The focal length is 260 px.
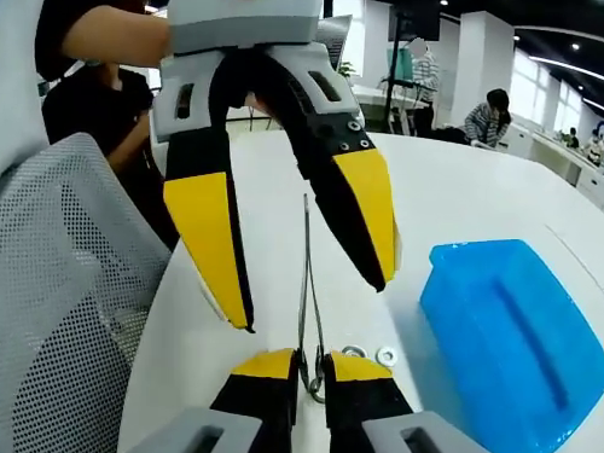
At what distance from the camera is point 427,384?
0.431 feet

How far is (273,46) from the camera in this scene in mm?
109

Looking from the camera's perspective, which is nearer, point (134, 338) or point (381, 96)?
point (134, 338)

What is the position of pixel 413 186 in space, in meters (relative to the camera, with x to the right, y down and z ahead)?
(0.178, -0.065, 0.378)

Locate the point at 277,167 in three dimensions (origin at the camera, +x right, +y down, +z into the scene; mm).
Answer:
(-42, -101, 425)

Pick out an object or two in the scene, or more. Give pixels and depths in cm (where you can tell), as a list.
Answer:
- tweezers (307, 233)
- container (518, 354): 13.1 cm

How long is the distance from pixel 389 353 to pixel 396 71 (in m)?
1.910

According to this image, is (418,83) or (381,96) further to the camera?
(381,96)

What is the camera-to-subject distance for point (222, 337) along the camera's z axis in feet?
0.545

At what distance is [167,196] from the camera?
73 millimetres

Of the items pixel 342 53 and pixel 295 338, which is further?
pixel 342 53

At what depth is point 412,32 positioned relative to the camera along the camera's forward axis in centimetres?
127.8

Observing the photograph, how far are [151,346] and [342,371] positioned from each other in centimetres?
14.9

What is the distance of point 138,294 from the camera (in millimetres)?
210

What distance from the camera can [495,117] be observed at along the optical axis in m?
1.487

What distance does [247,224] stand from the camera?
285mm

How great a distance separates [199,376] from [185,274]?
103 mm

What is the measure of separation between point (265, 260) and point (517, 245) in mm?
243
